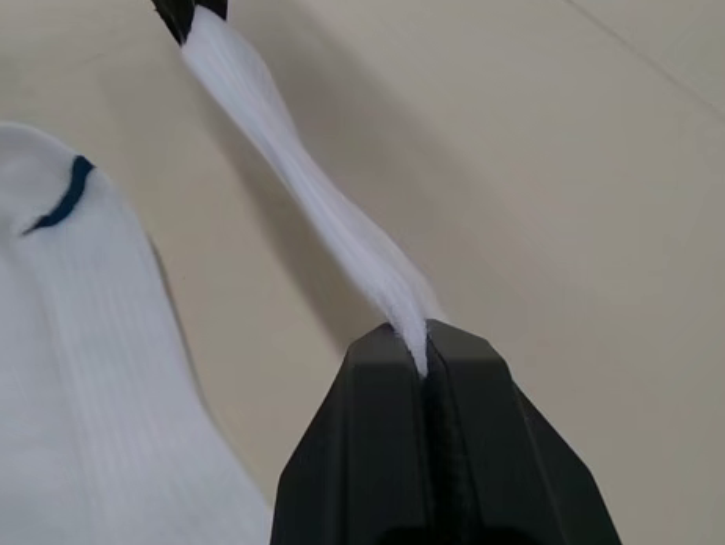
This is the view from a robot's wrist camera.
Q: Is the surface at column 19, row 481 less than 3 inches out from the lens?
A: no
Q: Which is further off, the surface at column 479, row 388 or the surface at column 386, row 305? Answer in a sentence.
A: In terms of distance to the camera, between the surface at column 479, row 388 and the surface at column 386, row 305 the larger belongs to the surface at column 386, row 305.
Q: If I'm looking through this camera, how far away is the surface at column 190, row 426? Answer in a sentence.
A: The camera is separated from the surface at column 190, row 426 by 7.0 inches.
